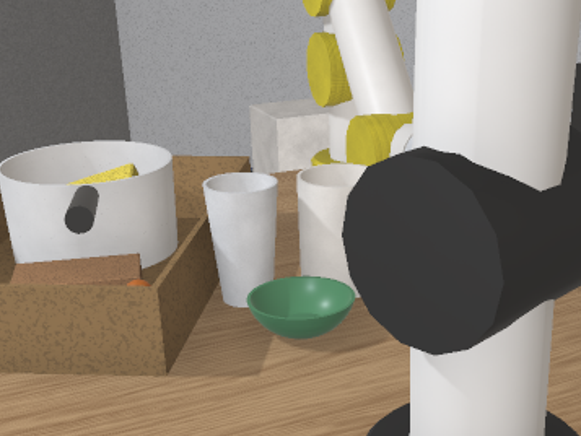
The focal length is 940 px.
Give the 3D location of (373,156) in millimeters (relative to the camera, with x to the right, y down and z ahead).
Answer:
(89, -64, 997)

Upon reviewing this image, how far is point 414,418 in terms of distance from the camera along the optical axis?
0.546 metres

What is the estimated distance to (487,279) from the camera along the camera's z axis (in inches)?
17.67

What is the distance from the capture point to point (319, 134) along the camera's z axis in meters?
2.695

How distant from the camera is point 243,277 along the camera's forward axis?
33.56 inches

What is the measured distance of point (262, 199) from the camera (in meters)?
0.829

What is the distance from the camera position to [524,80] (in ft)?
1.470

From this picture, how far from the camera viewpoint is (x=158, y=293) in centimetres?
72.5

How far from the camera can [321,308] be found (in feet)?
2.745

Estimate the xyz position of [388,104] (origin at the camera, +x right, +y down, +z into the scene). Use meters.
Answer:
(0.108, -0.124, 1.037)

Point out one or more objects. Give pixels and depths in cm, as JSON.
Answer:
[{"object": "bowl", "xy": [301, 303], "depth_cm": 84.3}, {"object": "cup", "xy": [243, 231], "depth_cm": 83.4}, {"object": "pot", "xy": [121, 210], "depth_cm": 92.8}]
